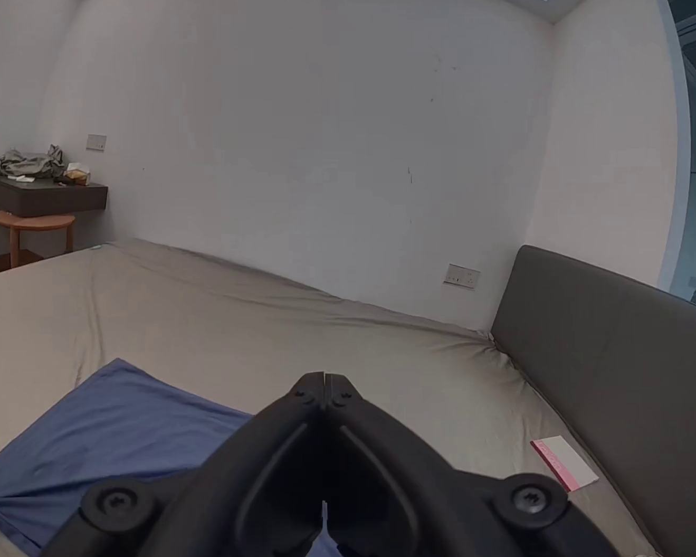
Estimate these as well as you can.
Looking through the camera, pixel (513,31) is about 109.1cm away.
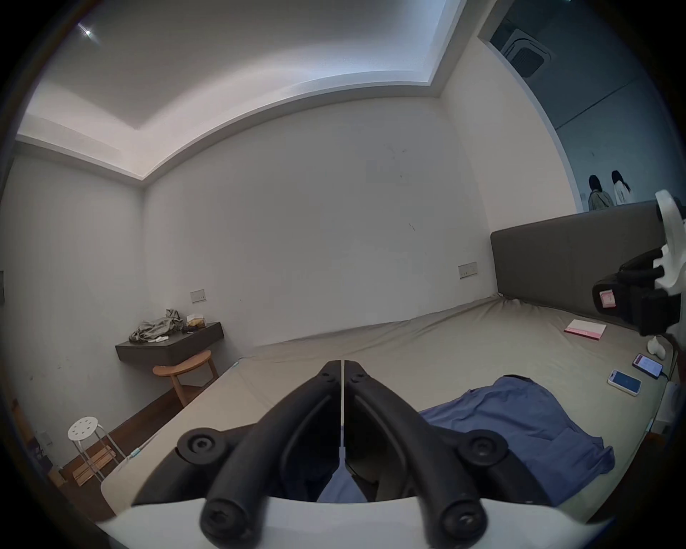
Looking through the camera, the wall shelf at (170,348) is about 87.9cm away.
